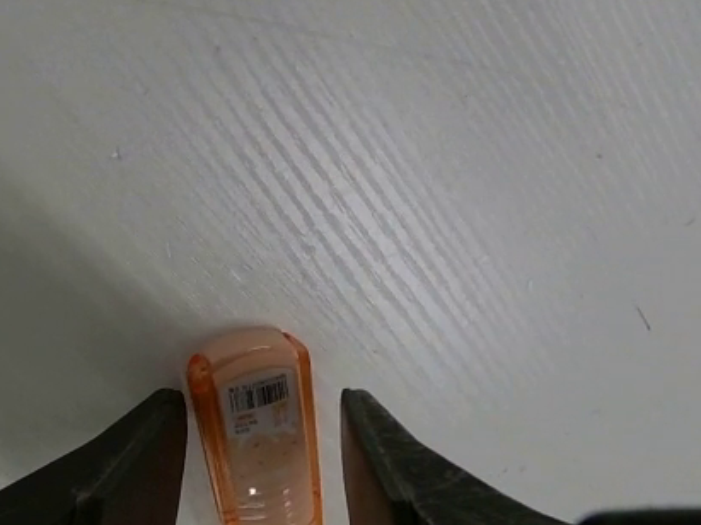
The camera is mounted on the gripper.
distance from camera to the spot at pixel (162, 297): 14.3 cm
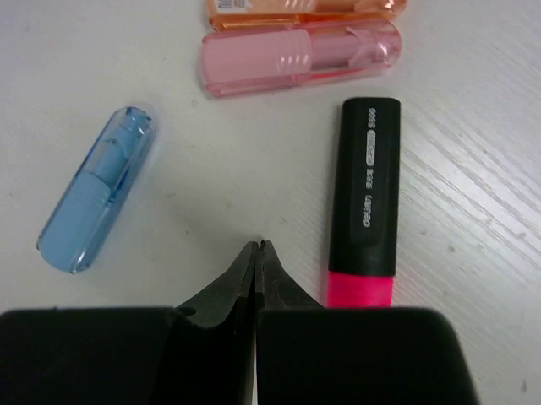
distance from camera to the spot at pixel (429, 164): 14.4 cm
